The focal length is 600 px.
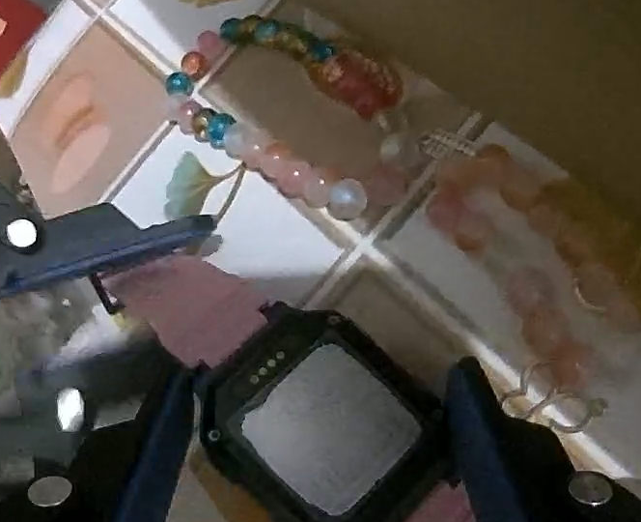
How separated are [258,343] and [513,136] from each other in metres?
0.081

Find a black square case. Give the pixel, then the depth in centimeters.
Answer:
[325, 438], 11.1 centimeters

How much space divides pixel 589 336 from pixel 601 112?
0.052 metres

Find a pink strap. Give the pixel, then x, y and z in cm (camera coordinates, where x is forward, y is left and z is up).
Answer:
[195, 303], at (12.9, 2.8, -0.9)

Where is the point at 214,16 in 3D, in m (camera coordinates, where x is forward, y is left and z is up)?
(0.217, 0.042, 0.096)

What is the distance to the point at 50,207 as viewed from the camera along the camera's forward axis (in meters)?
0.226

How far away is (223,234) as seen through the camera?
0.177 meters

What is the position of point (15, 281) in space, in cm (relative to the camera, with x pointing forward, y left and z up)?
(13.4, 7.6, -0.6)

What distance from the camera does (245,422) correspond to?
0.370ft

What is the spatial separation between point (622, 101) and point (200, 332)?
0.307 ft

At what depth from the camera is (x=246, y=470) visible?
0.109 meters

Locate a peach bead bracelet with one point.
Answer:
(546, 225)

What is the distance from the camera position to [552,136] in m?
0.120

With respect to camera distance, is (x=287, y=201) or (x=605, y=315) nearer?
(x=605, y=315)

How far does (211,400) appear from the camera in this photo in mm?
116

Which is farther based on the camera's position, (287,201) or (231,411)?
(287,201)

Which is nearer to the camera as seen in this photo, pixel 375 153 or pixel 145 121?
pixel 375 153

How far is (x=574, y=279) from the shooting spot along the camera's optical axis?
0.123m

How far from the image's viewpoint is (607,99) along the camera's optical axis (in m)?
0.081

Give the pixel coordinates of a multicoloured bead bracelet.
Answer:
(282, 109)
